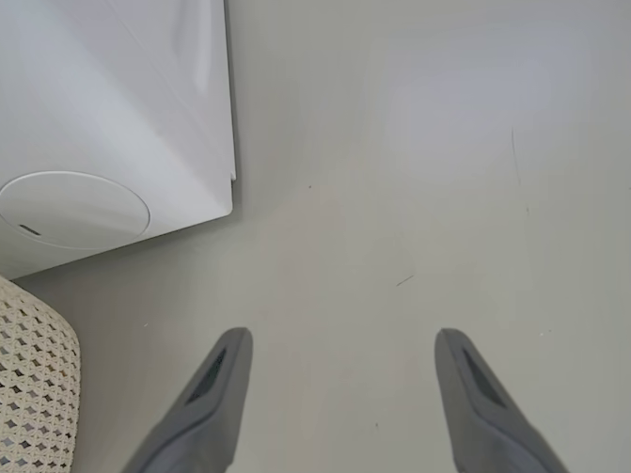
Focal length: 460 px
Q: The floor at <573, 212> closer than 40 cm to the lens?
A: yes
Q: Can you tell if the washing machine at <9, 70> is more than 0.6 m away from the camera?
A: no
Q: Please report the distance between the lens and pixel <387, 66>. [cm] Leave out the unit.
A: 44.0
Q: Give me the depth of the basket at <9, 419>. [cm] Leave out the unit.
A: 30.1
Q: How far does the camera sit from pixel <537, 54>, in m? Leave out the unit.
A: 0.397
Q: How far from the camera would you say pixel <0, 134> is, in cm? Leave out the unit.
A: 28.3
